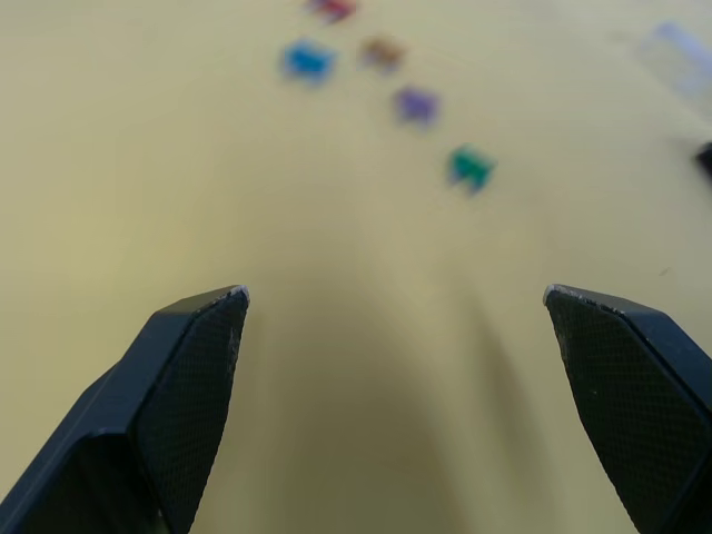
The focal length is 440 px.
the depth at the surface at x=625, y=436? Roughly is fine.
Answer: Roughly 7 cm from the viewpoint.
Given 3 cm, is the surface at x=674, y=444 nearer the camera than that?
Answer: No
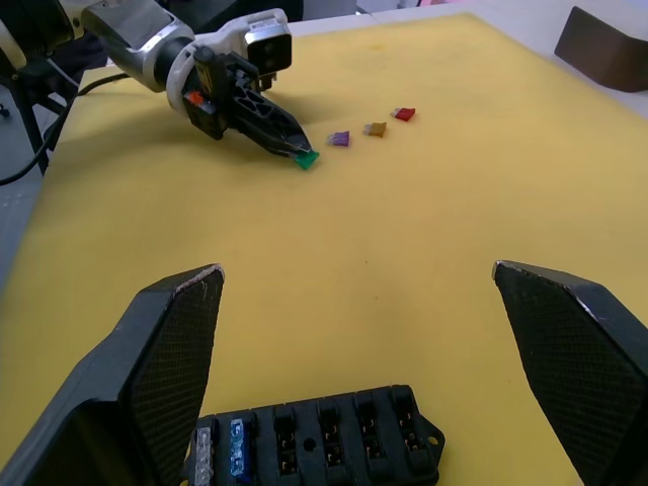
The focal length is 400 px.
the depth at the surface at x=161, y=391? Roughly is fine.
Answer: Roughly 6 cm from the viewpoint.
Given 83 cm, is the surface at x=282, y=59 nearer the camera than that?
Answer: Yes
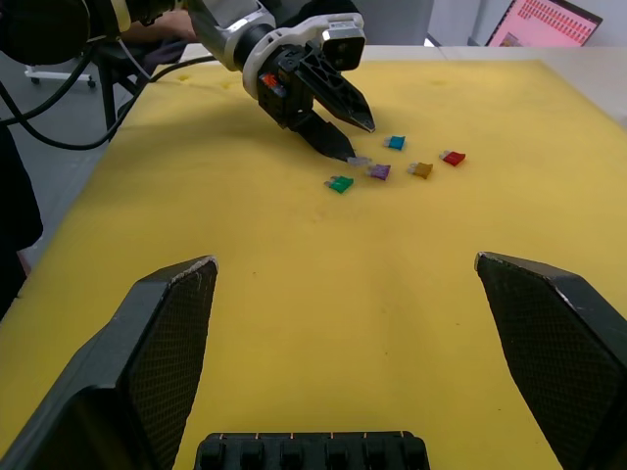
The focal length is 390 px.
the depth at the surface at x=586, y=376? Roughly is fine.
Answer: Roughly 6 cm from the viewpoint.
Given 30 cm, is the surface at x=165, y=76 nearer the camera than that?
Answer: No
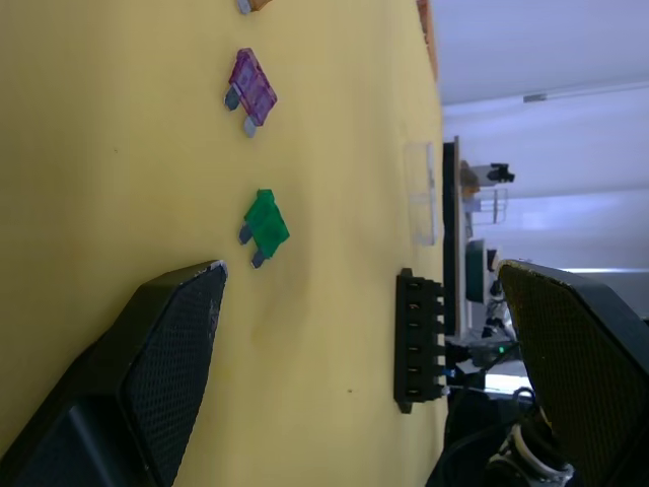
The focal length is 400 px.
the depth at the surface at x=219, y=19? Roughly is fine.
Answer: Roughly 11 cm from the viewpoint.
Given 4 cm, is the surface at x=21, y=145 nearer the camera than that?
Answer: No
